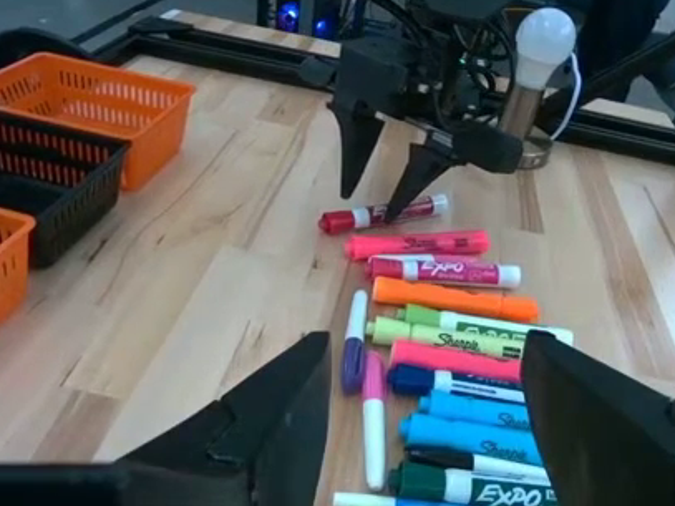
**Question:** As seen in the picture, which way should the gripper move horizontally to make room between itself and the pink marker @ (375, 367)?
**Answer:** right

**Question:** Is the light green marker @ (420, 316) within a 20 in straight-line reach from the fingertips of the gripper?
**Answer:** Yes

